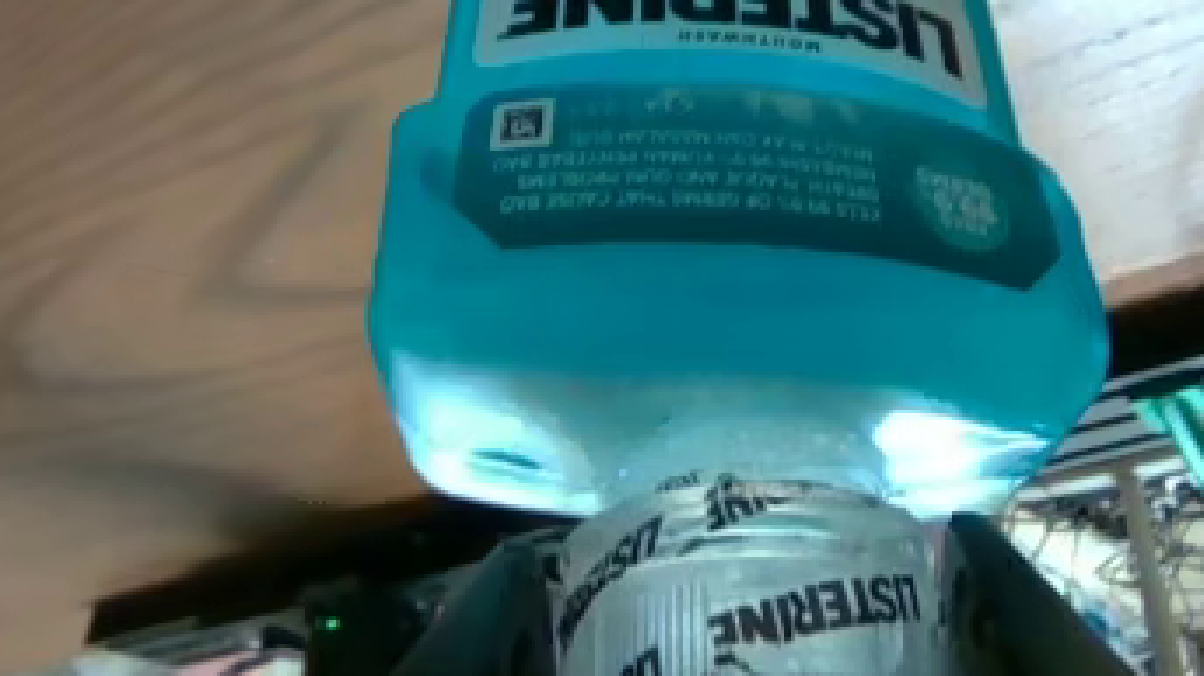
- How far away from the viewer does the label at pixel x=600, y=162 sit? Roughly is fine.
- Approx. 4 inches
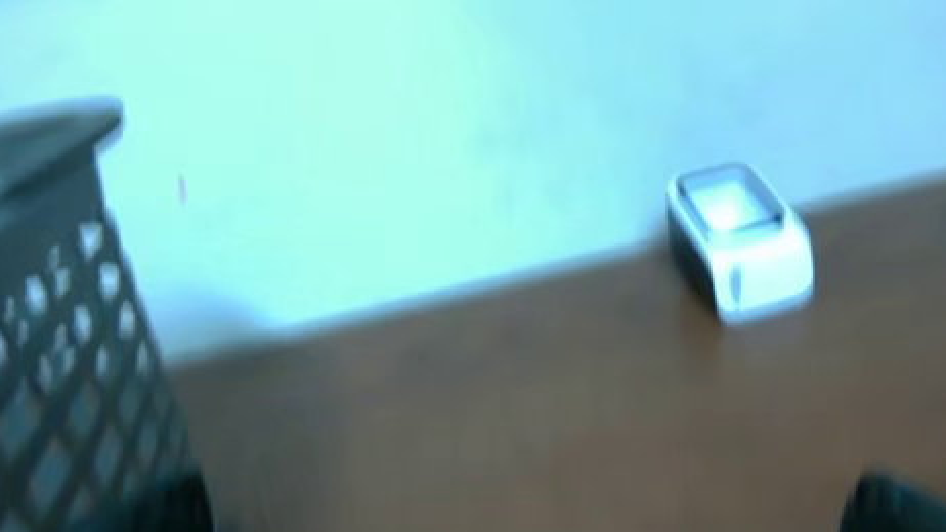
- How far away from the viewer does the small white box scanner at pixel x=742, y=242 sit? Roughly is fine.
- Approx. 21 inches
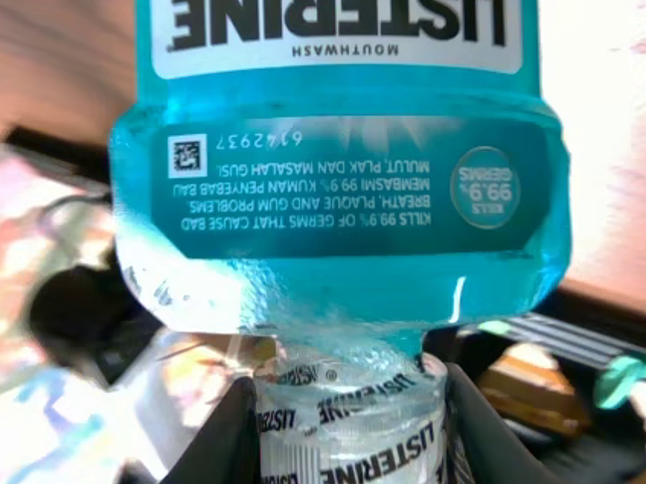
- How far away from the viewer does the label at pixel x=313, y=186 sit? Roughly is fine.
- Approx. 3 inches
